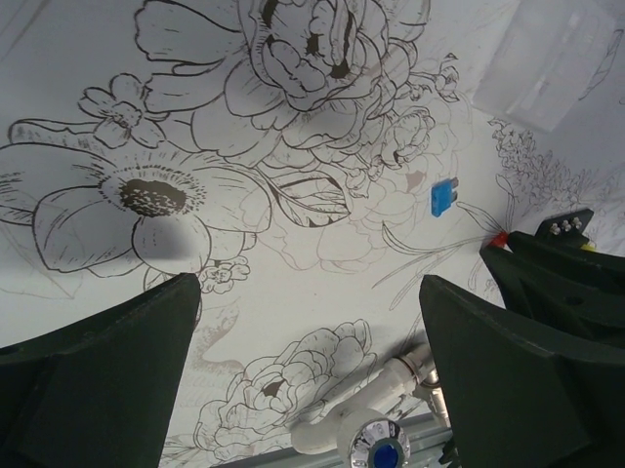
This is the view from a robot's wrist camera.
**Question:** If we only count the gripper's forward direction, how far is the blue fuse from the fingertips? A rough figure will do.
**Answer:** 7 centimeters

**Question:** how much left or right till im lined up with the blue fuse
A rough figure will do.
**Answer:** Right: 8 centimeters

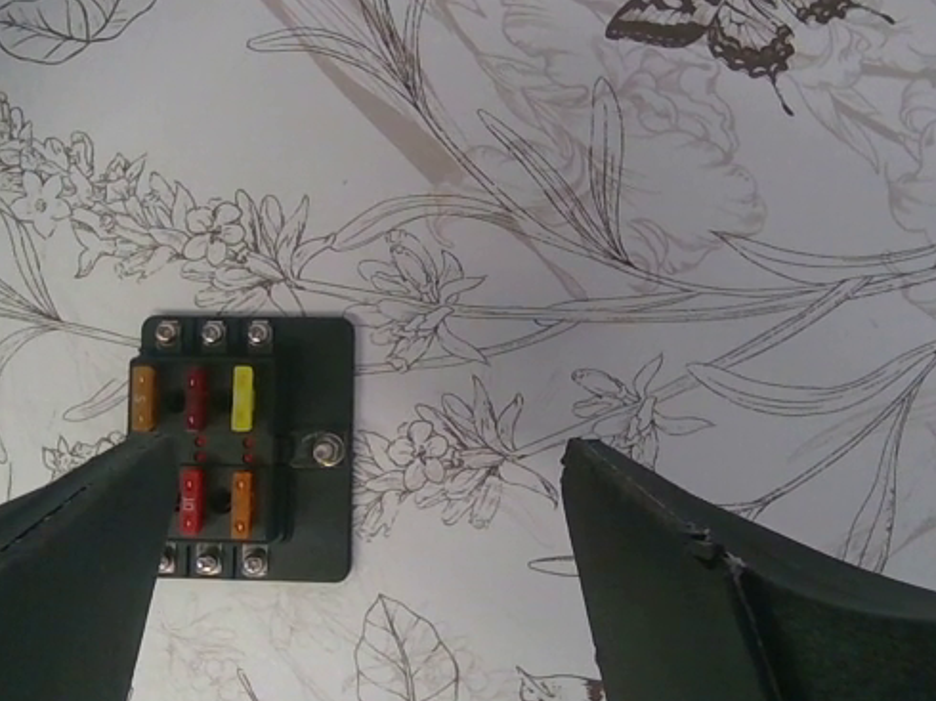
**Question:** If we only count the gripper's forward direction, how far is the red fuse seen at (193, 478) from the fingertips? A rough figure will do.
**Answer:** 3 centimeters

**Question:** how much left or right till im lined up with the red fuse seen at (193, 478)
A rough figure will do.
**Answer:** Left: 5 centimeters

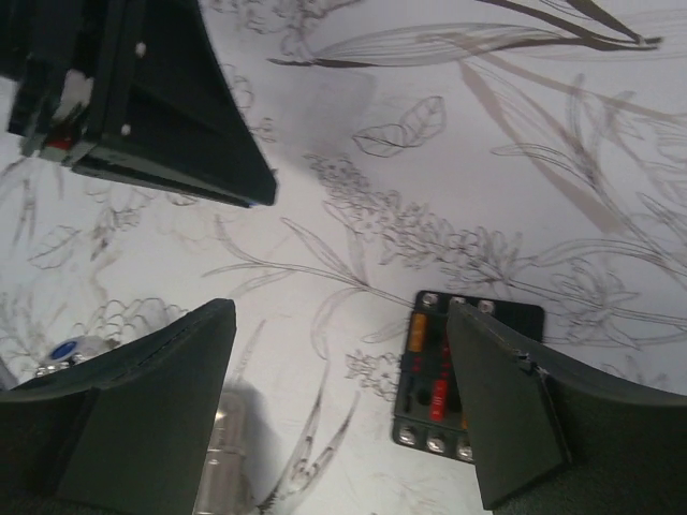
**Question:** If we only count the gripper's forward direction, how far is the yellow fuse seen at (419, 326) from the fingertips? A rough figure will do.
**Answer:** 3 centimeters

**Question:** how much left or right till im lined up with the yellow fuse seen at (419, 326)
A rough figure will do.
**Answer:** Right: 4 centimeters

